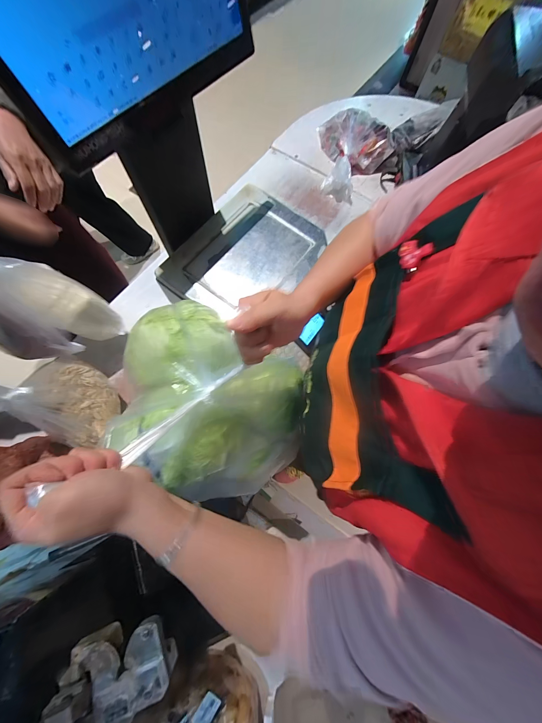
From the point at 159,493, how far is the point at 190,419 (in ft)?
0.347

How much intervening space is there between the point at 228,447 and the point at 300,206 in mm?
793

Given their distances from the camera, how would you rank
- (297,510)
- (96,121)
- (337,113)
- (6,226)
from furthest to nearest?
(297,510) → (337,113) → (6,226) → (96,121)

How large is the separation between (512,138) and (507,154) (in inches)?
0.50

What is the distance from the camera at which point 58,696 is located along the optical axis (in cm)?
20.9

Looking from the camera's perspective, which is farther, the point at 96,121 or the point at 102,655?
the point at 96,121

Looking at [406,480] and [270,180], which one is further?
[270,180]

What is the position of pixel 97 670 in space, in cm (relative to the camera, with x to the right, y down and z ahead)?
(-15.6, 27.7, 22.1)

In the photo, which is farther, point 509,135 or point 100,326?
point 100,326

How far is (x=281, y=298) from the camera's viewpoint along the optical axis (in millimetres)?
257

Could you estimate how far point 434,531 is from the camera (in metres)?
0.155

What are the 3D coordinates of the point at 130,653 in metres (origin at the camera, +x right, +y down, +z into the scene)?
(-0.129, 0.268, 0.226)

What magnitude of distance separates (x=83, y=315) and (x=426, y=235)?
62.4 cm

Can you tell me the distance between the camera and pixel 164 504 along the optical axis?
0.785ft

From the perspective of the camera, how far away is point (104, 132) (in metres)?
0.318

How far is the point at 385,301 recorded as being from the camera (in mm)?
251

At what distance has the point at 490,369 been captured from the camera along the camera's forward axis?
0.162 metres

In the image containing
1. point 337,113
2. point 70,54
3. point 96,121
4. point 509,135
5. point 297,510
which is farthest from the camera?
point 297,510

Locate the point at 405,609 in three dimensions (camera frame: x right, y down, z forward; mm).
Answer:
(89, 164, 163)

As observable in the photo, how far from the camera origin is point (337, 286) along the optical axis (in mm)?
325

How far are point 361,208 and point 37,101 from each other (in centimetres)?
79.5

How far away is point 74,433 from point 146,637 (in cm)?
35.9

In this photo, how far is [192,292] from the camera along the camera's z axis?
1.792 ft
